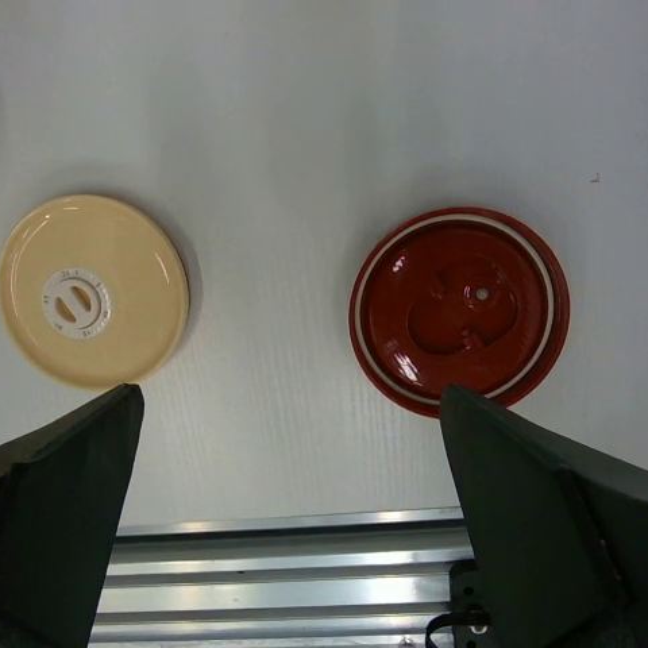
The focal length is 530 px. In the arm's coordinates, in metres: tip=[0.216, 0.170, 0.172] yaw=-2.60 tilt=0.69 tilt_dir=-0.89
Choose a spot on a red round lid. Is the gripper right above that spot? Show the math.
Red round lid: pixel (459, 300)
Spot straight below the gripper: (326, 312)
Offset right in the picture ≈ 0.074 m
Offset up in the picture ≈ 0.008 m
Picture right, in the arm's axes = (cos(yaw), sin(yaw)) = (cos(-2.60), sin(-2.60)) = (-0.857, -0.516)
Picture up, in the arm's axes = (-sin(yaw), cos(yaw)) = (0.516, -0.857)
Move = offset right × picture right + offset up × picture up = 0.074 × (-0.857, -0.516) + 0.008 × (0.516, -0.857) = (-0.059, -0.045) m
Goal = tip + move = (0.216, 0.170) + (-0.059, -0.045) = (0.157, 0.125) m
Length of the move = √((-0.059)² + (-0.045)²) = 0.074 m
Lined up (within 0.02 m)? 0.074 ≥ 0.02, so no
